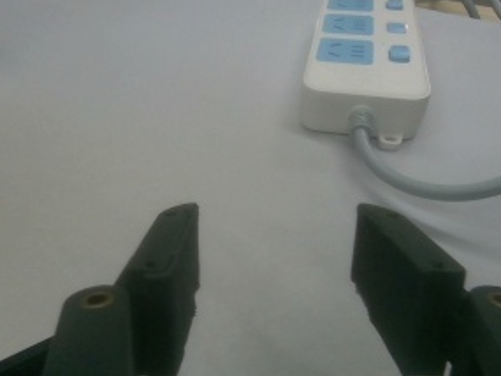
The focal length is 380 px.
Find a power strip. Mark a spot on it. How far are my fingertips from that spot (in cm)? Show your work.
Where the fingertips would meet: at (272, 229), depth: about 11.2 cm
Power strip: at (364, 71), depth: about 22.3 cm
Forward = object depth - fingertip depth = 22.3 - 11.2 = 11.1 cm
Right of the fingertips: about 6.3 cm
Down from the fingertips: about -8.6 cm
Distance = sqrt(forward^2 + right^2 + down^2) = sqrt(11.1^2 + 6.3^2 + (-8.6)^2) = 15.4 cm
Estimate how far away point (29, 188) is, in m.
0.207
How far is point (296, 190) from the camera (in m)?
0.199
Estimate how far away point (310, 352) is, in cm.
14.2
